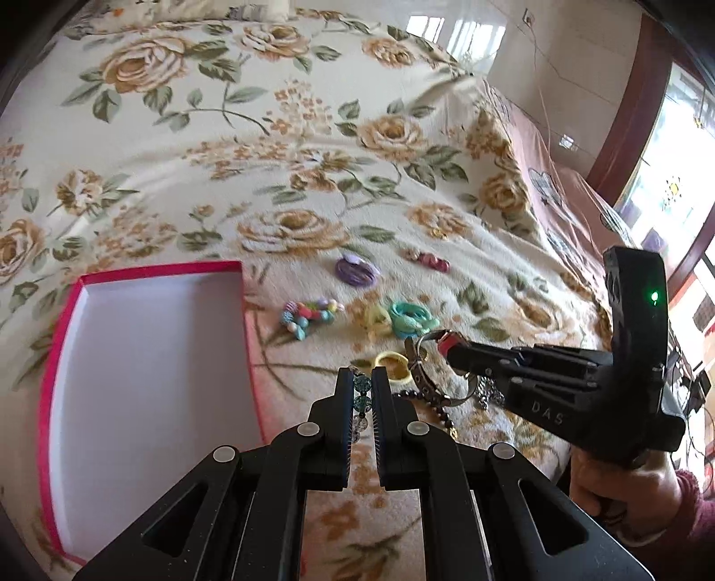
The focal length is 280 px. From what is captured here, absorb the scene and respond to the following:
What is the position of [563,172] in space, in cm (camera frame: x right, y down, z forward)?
(98.6, -65.6, 96.8)

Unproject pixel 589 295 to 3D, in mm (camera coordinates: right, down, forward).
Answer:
(583, -29, 532)

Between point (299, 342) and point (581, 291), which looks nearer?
point (299, 342)

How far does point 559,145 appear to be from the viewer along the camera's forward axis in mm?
1004

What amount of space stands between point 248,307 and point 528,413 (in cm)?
25.9

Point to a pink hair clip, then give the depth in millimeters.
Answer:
[429,260], 367 millimeters

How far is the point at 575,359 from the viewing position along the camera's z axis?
15.4cm

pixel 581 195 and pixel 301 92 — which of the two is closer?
pixel 301 92

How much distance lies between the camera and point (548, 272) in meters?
0.52

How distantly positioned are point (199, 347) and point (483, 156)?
0.75m

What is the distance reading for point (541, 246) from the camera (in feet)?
1.82

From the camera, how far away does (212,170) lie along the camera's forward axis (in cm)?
39.6

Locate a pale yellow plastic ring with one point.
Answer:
(393, 364)

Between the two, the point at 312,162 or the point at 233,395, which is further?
the point at 312,162

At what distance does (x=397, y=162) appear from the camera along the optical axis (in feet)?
1.96

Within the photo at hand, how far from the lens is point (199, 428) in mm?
173

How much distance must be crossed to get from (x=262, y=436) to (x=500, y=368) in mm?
169

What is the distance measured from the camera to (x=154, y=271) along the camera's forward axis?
0.758 feet

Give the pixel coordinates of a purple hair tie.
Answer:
(356, 271)

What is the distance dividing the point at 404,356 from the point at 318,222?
0.739 ft
